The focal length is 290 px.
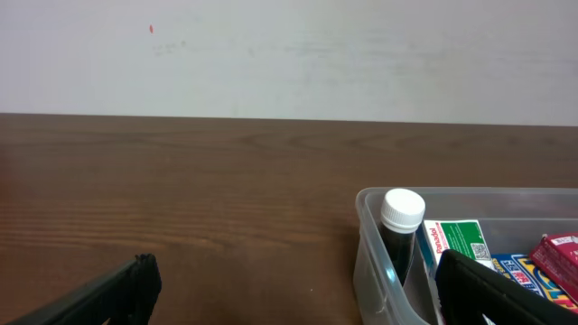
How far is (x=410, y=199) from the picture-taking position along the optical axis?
0.706 feet

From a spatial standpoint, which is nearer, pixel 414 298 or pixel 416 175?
pixel 414 298

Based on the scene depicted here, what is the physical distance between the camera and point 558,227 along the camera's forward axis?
0.28m

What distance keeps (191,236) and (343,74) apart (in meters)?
0.41

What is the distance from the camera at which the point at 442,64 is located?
0.57m

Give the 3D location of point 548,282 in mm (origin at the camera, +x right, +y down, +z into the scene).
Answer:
(232, 107, 262)

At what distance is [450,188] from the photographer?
25.9 cm

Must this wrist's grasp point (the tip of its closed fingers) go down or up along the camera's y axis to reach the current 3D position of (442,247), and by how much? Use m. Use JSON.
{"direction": "down", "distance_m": 0.036}

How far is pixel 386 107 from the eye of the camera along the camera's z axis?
613 mm

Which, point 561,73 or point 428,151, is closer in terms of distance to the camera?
point 428,151

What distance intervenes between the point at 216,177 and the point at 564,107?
0.74 m

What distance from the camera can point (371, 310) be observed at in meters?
0.25

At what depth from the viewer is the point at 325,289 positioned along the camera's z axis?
28.2cm

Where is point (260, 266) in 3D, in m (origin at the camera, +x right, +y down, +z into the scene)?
(-0.032, 0.106, 0.299)

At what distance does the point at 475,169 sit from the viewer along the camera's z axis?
0.49 metres

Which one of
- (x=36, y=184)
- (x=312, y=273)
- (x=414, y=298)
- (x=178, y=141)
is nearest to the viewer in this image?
(x=414, y=298)

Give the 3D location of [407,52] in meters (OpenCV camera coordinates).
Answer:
(0.220, -0.209, 0.552)

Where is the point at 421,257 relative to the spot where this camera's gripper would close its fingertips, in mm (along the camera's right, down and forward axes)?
(116, 50, 164)

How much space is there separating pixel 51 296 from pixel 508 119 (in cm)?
81.9

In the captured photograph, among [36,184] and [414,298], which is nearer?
[414,298]

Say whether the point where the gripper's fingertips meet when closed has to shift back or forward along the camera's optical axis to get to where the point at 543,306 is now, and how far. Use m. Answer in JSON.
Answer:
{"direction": "back", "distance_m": 0.036}

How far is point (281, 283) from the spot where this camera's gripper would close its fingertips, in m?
0.21

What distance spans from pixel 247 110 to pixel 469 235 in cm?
46.3

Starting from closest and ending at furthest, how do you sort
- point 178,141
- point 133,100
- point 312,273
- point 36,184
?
point 312,273 < point 36,184 < point 178,141 < point 133,100

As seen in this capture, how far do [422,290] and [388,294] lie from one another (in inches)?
4.11

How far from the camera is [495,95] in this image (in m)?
0.61

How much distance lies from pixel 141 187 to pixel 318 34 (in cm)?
39.0
